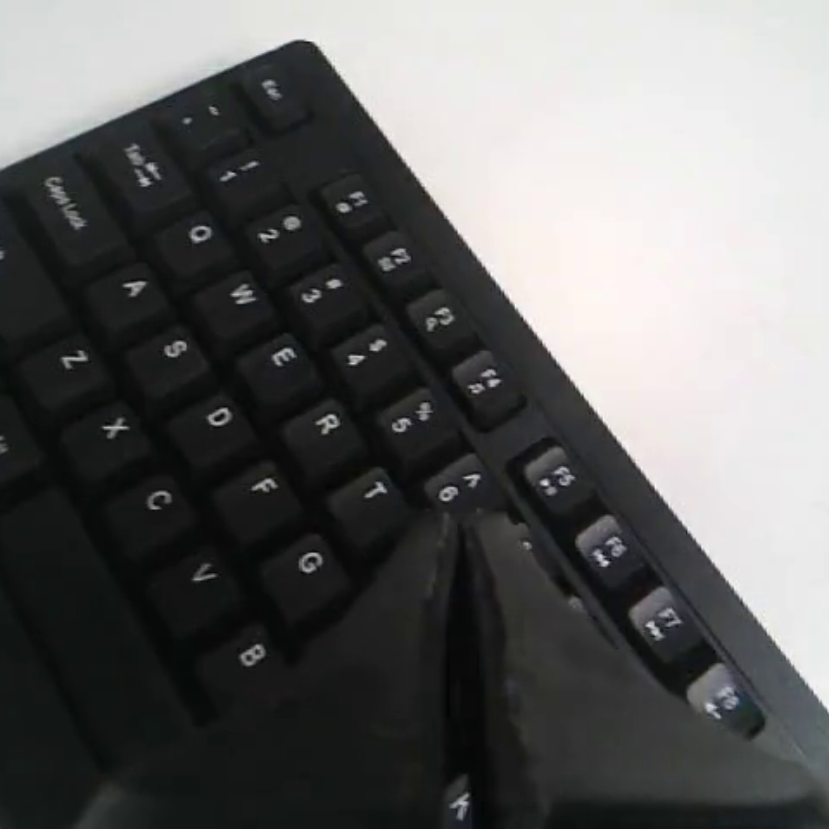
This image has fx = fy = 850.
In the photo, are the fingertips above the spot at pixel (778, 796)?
yes
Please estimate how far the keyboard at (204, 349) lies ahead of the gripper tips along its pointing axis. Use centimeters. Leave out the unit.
8.6
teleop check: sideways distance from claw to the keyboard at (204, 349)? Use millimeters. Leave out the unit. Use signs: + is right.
-56
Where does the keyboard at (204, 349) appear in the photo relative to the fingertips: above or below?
above
